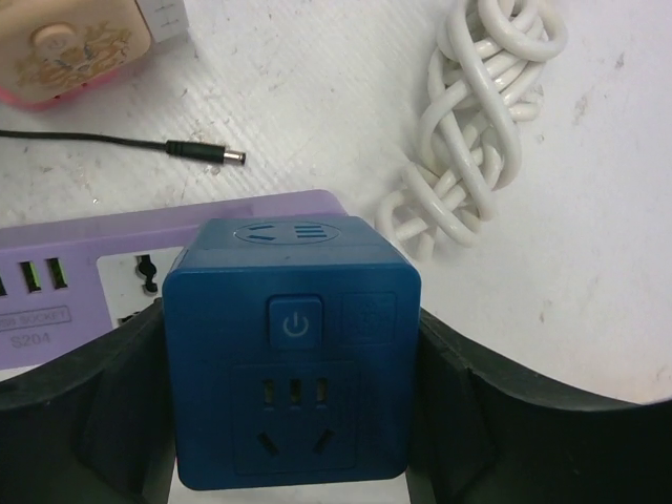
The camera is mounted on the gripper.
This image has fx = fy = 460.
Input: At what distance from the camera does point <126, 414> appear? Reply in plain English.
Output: Relative to the camera, point <126, 414> sits at a depth of 3.4in.
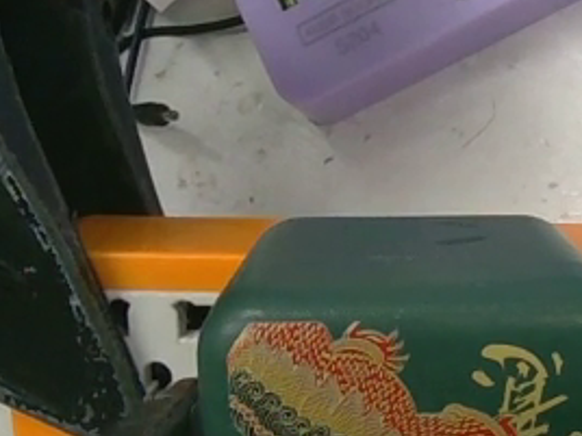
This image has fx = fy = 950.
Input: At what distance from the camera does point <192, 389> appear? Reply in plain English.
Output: Relative to the camera, point <192, 389> sits at a depth of 5.4in.
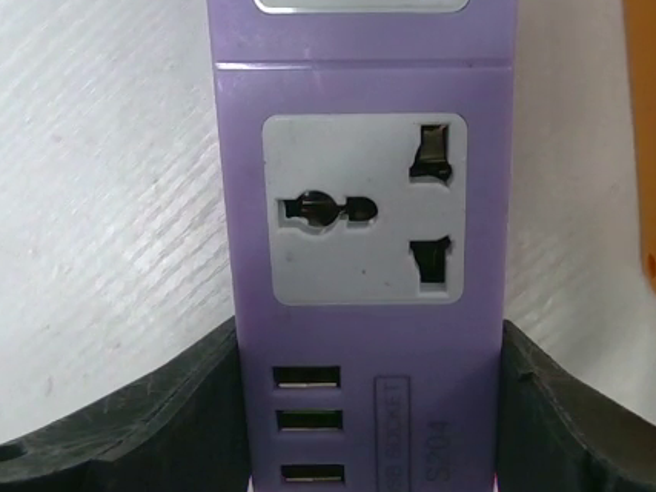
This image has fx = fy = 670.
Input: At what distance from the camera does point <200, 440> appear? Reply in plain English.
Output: Relative to the camera, point <200, 440> sits at a depth of 4.0in.
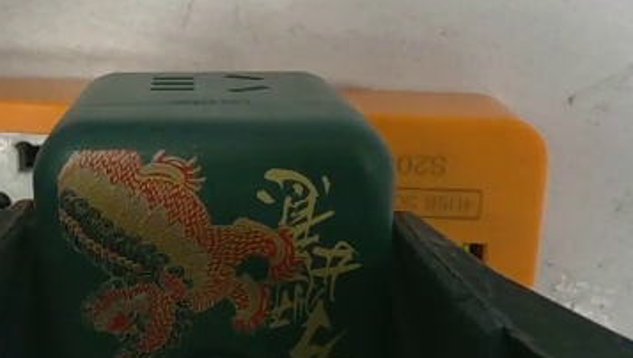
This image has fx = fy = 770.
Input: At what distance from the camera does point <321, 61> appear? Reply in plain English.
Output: Relative to the camera, point <321, 61> sits at a depth of 8.0in.
